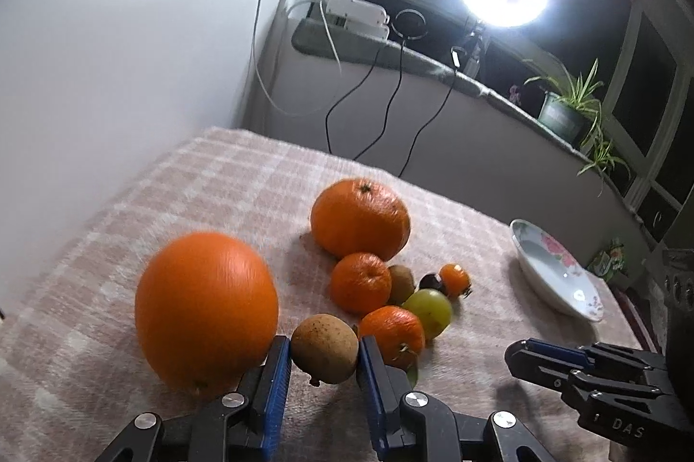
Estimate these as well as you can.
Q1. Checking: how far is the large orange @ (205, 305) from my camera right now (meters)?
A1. ~0.092 m

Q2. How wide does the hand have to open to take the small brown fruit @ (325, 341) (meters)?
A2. ~0.026 m

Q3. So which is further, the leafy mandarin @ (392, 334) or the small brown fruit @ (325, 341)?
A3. the leafy mandarin

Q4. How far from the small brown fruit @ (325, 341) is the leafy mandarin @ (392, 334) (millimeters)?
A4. ~47 mm

